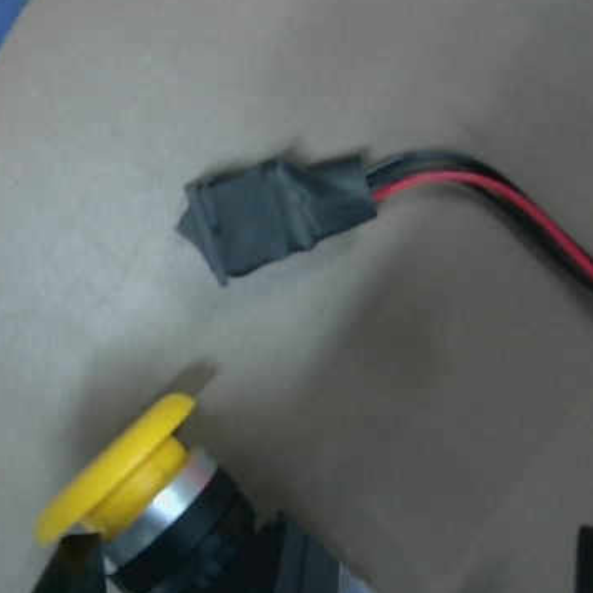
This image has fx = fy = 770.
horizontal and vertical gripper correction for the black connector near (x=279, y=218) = 0.5 inches left, 2.7 inches up
